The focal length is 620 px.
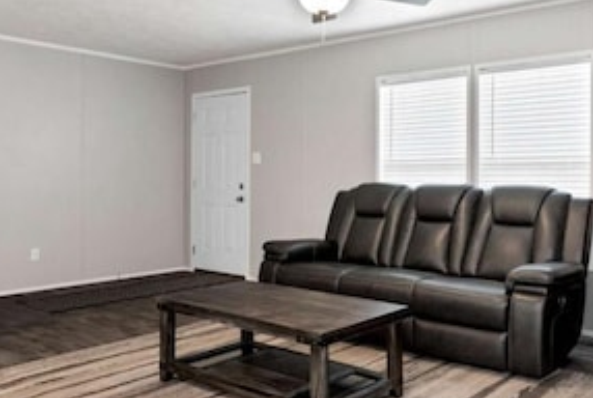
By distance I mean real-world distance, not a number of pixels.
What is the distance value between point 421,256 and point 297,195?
2.12 meters

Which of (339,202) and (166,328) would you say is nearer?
(166,328)

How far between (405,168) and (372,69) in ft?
3.33

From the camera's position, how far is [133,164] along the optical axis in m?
7.39

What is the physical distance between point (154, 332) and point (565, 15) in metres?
3.91

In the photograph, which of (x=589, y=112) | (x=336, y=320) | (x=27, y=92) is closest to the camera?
(x=336, y=320)

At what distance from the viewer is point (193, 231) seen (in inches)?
307

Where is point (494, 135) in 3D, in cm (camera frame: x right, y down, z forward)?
(163, -52, 485)

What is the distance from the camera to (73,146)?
22.6ft

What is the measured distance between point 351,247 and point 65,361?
2196 millimetres

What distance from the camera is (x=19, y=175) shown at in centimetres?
653

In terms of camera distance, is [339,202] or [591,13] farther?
[339,202]

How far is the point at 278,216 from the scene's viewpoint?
6.65 metres

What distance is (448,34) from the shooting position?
5122mm

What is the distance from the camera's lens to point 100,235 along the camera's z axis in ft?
23.4

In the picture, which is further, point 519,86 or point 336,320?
point 519,86

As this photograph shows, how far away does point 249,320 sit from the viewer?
313cm

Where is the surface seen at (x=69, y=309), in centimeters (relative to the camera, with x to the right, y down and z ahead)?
(-192, 95, 568)

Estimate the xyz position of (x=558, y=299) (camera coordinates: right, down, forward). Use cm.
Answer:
(156, 60, 350)

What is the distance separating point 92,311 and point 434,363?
313 centimetres

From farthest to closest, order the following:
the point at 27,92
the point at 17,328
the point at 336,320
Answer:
the point at 27,92
the point at 17,328
the point at 336,320

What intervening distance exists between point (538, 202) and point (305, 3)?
6.98 feet

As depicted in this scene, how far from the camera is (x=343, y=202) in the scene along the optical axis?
5339mm
